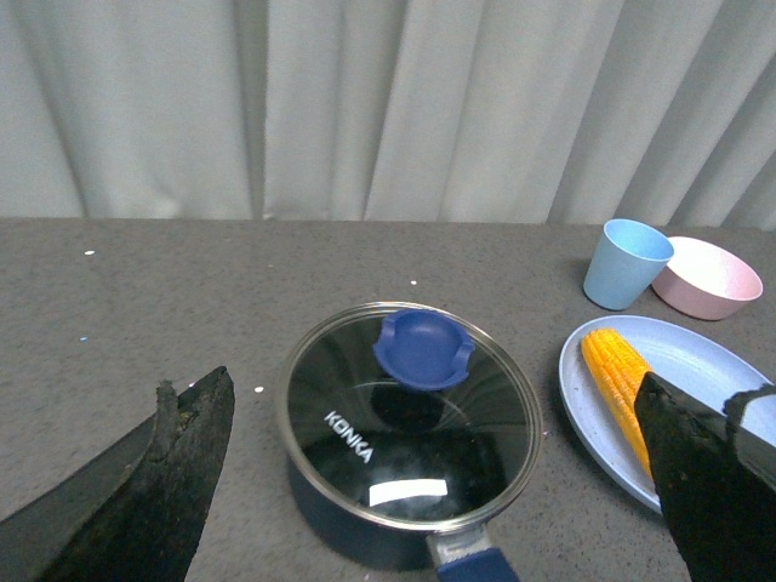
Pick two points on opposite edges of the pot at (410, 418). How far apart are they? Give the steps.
Physical size ≈ 15.7 cm
Edge pixels: (278, 415), (535, 461)
Apparent size = sqrt((535 - 278)^2 + (461 - 415)^2) = 261 px
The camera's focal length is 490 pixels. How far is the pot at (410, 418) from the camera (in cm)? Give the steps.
Depth = focal length * physical size / apparent size = 490 * 15.7 / 261 = 29.5 cm
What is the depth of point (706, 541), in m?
0.08
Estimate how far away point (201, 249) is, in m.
0.53
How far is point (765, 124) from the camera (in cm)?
64.2
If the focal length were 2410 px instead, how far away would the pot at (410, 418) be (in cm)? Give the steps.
Depth = focal length * physical size / apparent size = 2410 * 15.7 / 261 = 145.0 cm
